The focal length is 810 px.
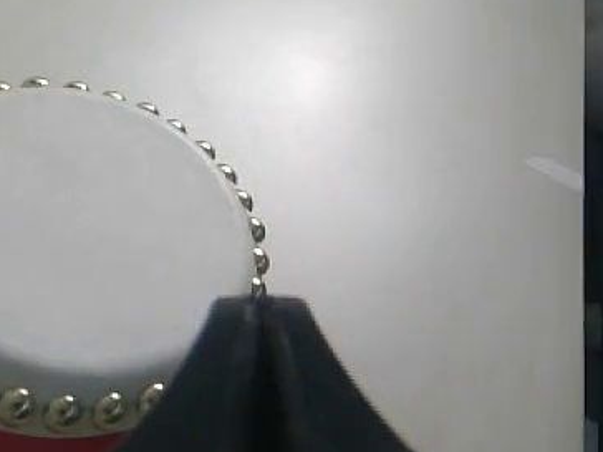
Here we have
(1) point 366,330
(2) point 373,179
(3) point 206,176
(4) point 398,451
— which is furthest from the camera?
(2) point 373,179

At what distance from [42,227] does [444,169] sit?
0.321 m

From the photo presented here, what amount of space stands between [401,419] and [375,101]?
21.5cm

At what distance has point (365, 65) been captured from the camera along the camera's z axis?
535 millimetres

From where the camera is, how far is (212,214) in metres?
0.248

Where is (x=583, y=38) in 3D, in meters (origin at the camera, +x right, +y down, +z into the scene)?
(0.237, -0.158, 0.690)

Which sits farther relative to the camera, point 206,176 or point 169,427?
point 206,176

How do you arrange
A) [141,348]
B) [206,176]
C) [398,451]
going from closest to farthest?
[398,451] < [141,348] < [206,176]

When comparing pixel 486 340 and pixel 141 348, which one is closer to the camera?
pixel 141 348

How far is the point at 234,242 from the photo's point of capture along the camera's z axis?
0.246m

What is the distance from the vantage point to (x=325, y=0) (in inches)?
22.26

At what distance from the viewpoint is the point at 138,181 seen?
244 millimetres

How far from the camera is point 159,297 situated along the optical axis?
225mm

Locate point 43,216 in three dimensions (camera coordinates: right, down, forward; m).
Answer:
(-0.071, -0.003, 0.223)

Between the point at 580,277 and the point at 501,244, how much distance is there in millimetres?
51

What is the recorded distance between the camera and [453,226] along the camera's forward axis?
469 mm

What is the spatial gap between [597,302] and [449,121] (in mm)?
143

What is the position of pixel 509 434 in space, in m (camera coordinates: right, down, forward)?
(0.094, 0.094, 0.392)

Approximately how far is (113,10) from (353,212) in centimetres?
18.3

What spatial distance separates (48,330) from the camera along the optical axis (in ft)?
0.677

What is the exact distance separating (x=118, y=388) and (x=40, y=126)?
3.30 inches

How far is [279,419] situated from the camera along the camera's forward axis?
90 mm

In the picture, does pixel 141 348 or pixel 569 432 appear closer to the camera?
pixel 141 348
